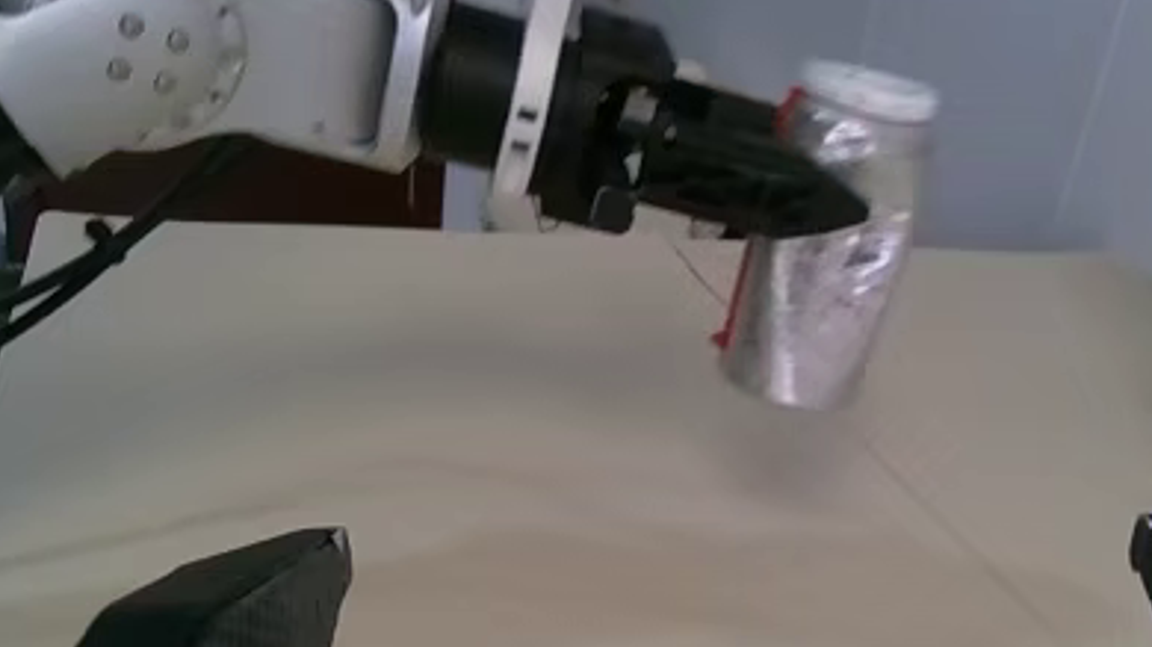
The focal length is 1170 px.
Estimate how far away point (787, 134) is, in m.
0.367
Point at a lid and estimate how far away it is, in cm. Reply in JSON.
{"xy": [884, 96], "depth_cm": 36.4}
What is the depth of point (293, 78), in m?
0.328
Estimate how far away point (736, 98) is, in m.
0.362
